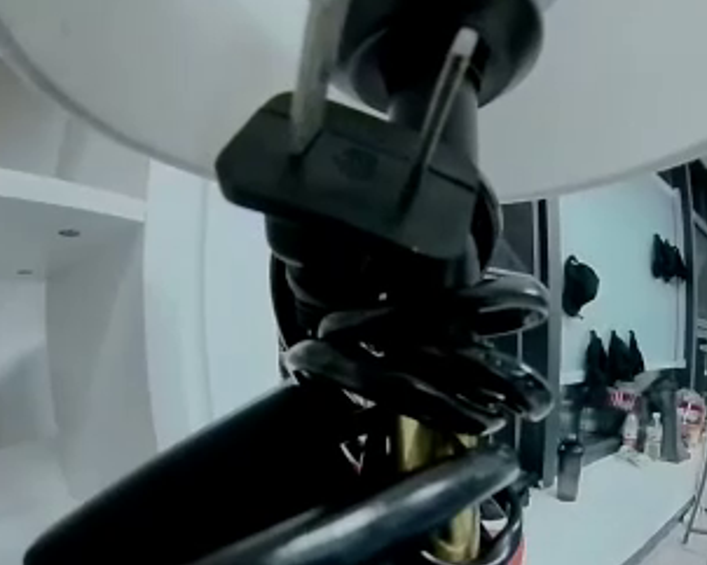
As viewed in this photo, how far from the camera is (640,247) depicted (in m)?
1.60

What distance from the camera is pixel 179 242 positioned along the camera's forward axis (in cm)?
44.8

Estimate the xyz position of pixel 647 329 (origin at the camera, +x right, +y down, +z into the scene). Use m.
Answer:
(1.607, 0.160, 1.552)

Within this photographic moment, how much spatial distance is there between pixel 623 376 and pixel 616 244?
25.62 inches

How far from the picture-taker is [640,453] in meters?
1.13

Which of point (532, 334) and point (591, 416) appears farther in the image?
point (591, 416)

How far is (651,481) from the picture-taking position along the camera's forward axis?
0.96 metres

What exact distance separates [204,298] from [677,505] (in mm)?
2034

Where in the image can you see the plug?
[373, 167]

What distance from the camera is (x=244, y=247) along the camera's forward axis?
0.49m

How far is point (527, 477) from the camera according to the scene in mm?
949

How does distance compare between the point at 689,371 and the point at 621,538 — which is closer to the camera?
the point at 621,538

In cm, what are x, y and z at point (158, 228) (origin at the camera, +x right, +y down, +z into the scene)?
(-13.0, -4.1, 23.9)

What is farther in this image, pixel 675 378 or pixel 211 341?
pixel 675 378

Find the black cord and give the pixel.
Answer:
(415,366)

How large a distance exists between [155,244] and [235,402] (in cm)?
27.4

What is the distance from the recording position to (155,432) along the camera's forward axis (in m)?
0.21

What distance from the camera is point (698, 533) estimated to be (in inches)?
33.12

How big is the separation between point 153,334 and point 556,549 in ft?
3.57
